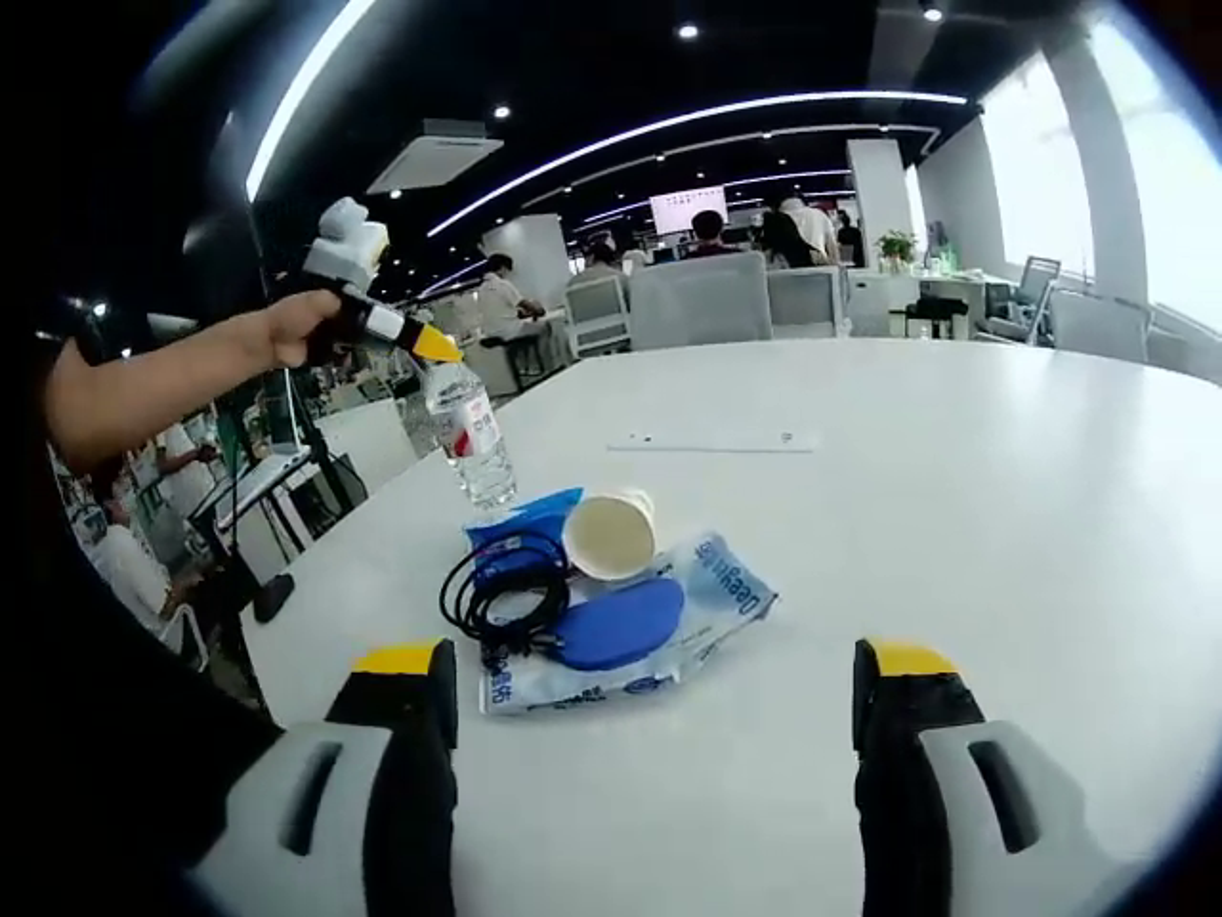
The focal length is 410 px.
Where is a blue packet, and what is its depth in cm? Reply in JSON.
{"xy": [527, 526], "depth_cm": 39.7}
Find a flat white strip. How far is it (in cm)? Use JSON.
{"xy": [711, 440], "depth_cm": 57.8}
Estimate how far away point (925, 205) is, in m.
3.256
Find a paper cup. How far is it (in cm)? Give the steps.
Location: (610, 533)
Endpoints: (563, 539), (653, 533)
Size in pixels = sqrt((653 - 563)^2 + (539 - 533)^2) = 90 px
Actual size ≈ 7.6 cm
Depth = focal length * actual size / size in pixels = 410 * 7.6 / 90 = 34.6 cm
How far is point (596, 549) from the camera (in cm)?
33.6
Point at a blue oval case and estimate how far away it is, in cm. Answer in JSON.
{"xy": [617, 621], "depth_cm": 29.8}
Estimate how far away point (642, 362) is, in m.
1.111
